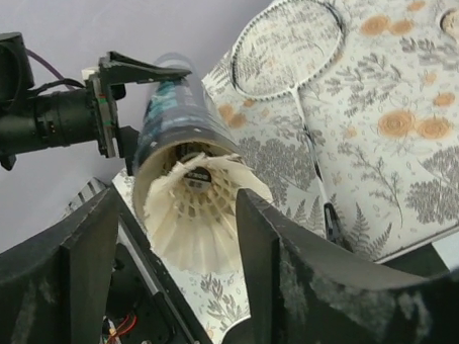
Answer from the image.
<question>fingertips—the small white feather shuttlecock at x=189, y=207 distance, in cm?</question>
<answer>Around 7.8 cm to the small white feather shuttlecock at x=189, y=207.</answer>
